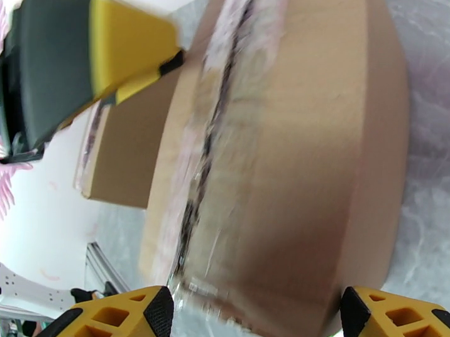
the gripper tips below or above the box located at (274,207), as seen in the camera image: below
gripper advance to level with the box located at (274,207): 0.029 metres
